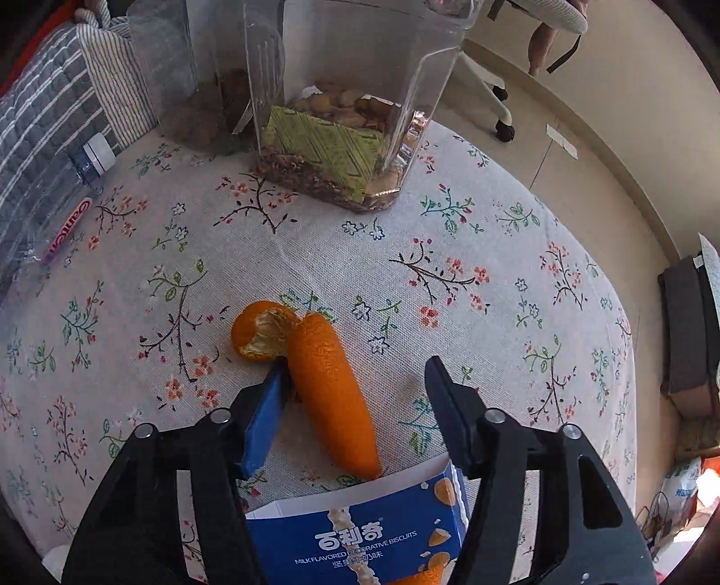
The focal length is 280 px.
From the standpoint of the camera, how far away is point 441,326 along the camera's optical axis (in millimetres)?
145

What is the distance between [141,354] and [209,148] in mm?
148

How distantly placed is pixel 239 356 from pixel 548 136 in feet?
3.979

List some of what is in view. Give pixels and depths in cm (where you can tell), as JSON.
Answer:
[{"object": "bottle", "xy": [68, 194]}, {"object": "jar", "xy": [342, 135], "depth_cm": 12.7}, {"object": "blue biscuit box", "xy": [360, 536]}]

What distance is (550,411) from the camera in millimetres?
139

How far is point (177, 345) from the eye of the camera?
0.119m

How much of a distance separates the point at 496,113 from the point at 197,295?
86.5cm

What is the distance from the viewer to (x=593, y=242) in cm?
61.3

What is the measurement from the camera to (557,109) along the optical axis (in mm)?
876

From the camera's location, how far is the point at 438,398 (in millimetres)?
98

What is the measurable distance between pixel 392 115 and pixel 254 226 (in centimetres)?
9.5

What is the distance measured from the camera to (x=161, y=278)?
12.8cm

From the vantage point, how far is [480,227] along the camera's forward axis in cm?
17.3

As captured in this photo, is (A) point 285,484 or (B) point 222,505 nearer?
(B) point 222,505

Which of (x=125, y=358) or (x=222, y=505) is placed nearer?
(x=222, y=505)

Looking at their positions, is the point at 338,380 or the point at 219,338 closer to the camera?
the point at 338,380

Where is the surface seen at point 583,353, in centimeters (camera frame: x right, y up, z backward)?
(17.1, -4.5, -15.7)

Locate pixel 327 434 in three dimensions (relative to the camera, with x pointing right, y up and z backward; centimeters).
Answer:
(-1.3, -5.5, -9.9)
